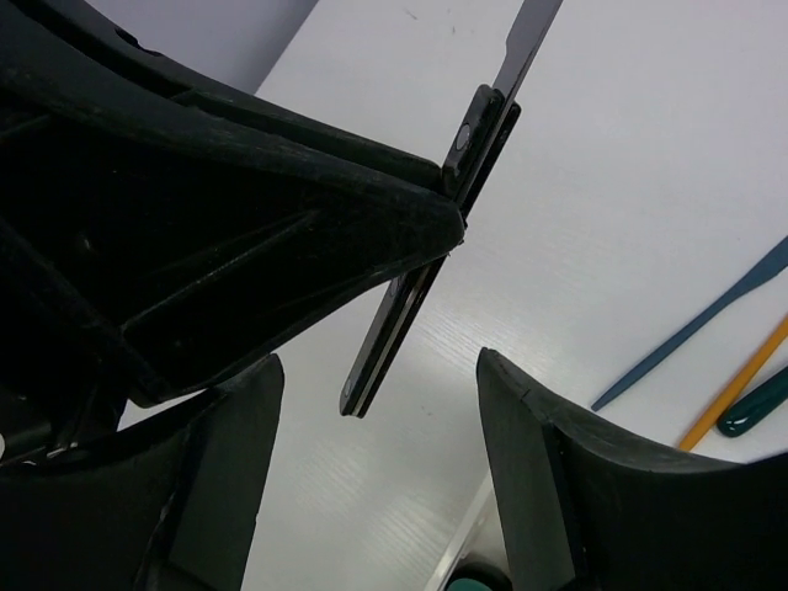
[request] Scanning the image from left to right, is the silver knife @ column 494, row 111 passed before the teal handle @ column 770, row 394?
[reply] Yes
[request] If the teal handle @ column 770, row 394 were pushed toward the right edge of the photo, would it get horizontally farther from the silver knife @ column 494, row 111?
[reply] Yes
[request] If this picture were rotated 90 degrees counterclockwise, which of the silver knife @ column 494, row 111 or the teal handle @ column 770, row 394 would be further left?
[reply] The silver knife
[request] Rotating the picture 90 degrees counterclockwise, which would sit farther right, the teal handle @ column 770, row 394 or the silver knife @ column 494, row 111?
[reply] The teal handle
